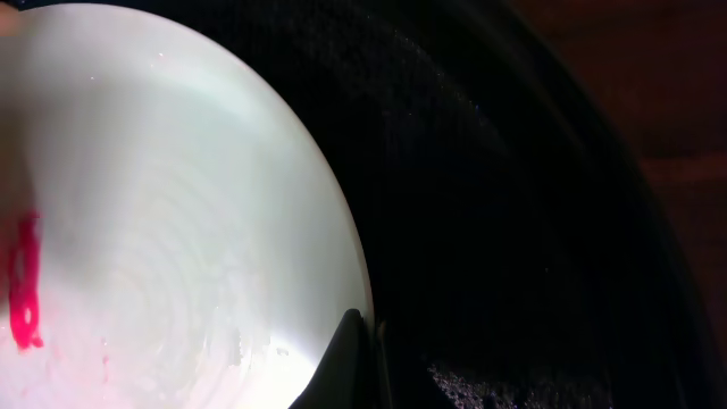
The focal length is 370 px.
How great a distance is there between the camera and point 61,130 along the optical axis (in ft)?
0.413

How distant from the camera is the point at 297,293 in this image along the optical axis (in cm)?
11.1

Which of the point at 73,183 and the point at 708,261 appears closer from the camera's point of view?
the point at 708,261

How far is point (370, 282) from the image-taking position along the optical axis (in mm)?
106

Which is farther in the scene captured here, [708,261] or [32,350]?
[32,350]

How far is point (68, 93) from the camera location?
0.125m

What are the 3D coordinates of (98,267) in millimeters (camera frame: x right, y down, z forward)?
(-89, 22, 124)

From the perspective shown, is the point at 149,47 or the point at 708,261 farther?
the point at 149,47

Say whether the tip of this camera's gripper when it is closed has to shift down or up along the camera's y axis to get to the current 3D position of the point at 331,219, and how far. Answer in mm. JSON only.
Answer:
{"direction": "up", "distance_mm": 30}

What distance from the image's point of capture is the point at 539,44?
0.102 metres

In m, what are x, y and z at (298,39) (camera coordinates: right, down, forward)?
(-0.019, -0.050, 0.113)

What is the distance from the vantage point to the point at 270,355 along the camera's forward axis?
113 millimetres

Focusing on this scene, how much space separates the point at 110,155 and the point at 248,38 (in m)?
0.061

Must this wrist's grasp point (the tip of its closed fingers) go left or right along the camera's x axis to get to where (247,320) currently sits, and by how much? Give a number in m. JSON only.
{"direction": "left", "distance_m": 0.035}

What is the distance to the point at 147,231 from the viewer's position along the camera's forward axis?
0.397 feet

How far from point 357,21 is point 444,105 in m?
0.037

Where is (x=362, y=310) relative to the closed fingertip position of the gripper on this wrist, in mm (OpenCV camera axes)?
(1, -5, 7)

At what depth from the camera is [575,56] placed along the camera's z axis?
0.102m

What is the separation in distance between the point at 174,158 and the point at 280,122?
0.038 metres

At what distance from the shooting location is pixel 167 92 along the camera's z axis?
11.8 cm

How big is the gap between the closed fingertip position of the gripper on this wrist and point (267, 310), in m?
0.034

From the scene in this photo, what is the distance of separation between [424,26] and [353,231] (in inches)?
2.46

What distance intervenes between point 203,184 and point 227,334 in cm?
4.8

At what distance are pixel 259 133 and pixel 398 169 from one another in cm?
4.4

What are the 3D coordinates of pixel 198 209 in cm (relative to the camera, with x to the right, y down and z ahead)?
(-5.2, 0.2, 11.8)
